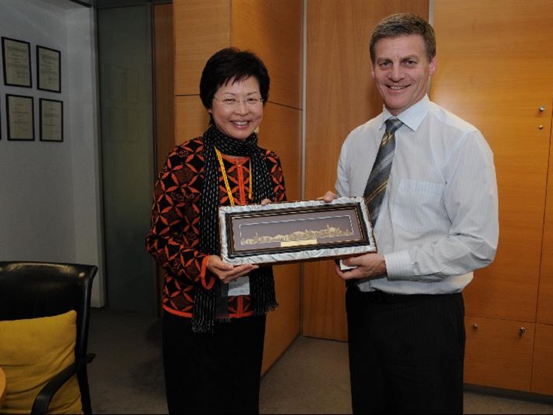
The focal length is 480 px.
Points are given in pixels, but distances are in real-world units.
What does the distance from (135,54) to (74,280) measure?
6.26 ft

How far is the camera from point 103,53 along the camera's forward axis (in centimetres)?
313

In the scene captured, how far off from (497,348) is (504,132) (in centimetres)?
129

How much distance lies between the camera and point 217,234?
1.67 metres

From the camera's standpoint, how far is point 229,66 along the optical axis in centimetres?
164

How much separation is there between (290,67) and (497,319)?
2074 millimetres

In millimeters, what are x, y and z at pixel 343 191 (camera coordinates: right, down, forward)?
(267, -64, 1936)

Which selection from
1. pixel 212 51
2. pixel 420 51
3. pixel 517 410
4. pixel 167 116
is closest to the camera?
pixel 420 51

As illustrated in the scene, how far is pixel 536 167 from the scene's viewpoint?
2.71 m

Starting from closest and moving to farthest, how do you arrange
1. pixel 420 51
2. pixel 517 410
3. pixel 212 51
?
pixel 420 51
pixel 212 51
pixel 517 410

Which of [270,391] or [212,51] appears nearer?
[212,51]

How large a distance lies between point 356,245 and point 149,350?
224 cm

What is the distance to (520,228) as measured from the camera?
2772 mm

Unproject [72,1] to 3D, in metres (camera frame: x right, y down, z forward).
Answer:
(-1.18, -1.20, 2.79)

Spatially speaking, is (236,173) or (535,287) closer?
(236,173)

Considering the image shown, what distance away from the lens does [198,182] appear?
5.44 ft

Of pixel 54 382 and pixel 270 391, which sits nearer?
pixel 54 382

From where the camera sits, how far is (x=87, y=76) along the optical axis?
9.62 ft

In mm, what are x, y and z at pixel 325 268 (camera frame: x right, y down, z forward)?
(372, 465, 3662)

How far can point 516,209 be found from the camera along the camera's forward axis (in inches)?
109

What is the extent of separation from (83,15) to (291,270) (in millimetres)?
2148

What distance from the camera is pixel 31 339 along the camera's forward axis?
5.90ft

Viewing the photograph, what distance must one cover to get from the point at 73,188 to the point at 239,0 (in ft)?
4.82
